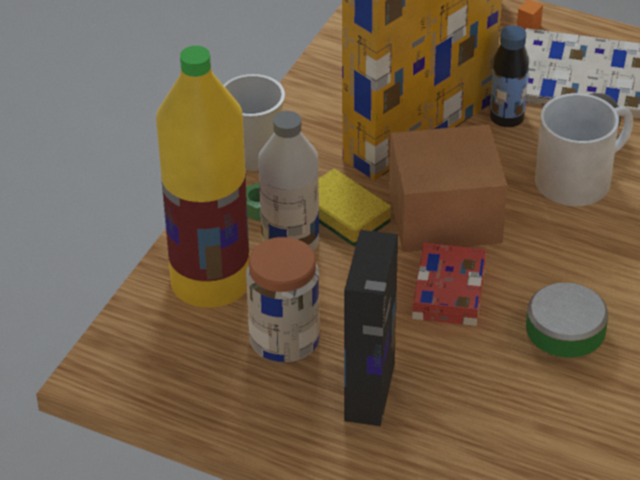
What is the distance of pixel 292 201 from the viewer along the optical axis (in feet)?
6.633

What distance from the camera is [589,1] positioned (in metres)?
3.609

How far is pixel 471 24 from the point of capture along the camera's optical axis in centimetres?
215.2

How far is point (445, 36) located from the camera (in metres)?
2.126

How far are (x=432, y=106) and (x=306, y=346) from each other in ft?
1.240

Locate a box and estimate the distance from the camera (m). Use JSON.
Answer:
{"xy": [447, 187], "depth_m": 2.034}

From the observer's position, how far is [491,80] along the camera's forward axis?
2.247 m

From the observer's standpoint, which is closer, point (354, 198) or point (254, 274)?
point (254, 274)

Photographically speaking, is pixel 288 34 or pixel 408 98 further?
pixel 288 34

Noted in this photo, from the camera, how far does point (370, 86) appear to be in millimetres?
2085

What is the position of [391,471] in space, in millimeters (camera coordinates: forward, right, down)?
(1861, 71, 230)

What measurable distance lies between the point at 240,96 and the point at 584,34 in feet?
1.568

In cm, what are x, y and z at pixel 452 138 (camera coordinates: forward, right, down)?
(209.3, 14.8, -11.3)

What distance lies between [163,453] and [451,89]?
57.8 centimetres

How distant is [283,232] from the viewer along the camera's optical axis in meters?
2.054

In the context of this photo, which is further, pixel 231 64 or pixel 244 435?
pixel 231 64

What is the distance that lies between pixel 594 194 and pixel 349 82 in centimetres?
30.7

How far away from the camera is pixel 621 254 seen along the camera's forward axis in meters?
2.083
